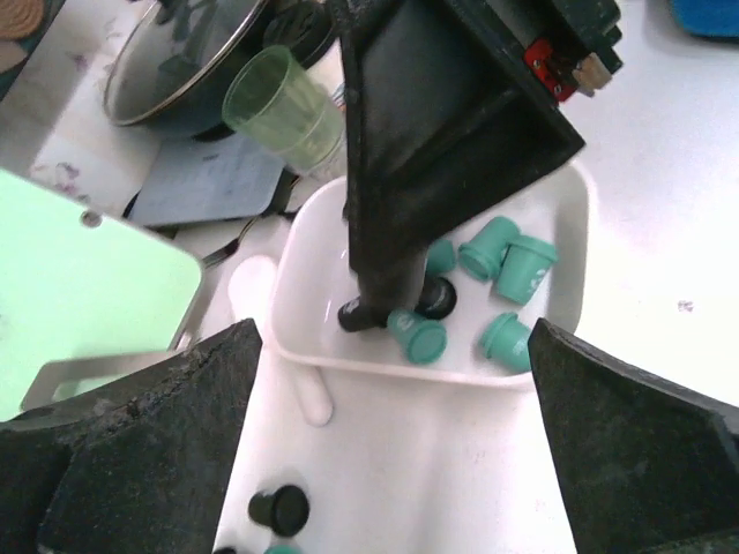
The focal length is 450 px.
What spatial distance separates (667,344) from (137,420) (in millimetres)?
292

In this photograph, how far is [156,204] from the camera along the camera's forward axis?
1.923 ft

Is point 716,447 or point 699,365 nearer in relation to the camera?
point 716,447

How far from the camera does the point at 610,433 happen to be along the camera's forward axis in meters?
0.095

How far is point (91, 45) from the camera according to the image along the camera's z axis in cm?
58.1

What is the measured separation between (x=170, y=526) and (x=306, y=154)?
14.67 inches

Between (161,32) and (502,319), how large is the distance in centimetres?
58.3

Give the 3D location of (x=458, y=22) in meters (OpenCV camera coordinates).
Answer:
(0.021, -0.059, 0.104)

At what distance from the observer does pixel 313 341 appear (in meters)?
0.390

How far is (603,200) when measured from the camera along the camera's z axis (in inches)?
12.79

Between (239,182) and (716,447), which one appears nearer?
(716,447)

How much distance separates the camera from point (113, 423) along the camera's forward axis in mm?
73

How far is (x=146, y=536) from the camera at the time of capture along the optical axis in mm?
80

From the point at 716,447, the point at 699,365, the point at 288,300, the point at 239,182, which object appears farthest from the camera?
the point at 239,182

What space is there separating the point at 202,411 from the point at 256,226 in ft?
1.476

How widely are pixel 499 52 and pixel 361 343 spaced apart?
302 millimetres

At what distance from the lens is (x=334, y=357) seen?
388 millimetres

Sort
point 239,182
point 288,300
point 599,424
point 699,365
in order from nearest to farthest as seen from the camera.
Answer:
point 599,424 → point 699,365 → point 288,300 → point 239,182

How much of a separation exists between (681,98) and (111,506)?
15.86 inches

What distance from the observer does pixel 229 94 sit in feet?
1.367

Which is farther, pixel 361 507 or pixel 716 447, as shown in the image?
pixel 361 507

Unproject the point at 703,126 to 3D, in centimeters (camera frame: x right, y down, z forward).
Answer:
(23.0, -10.5, 30.8)

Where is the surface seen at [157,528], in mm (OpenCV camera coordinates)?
(-40, 47, 84)
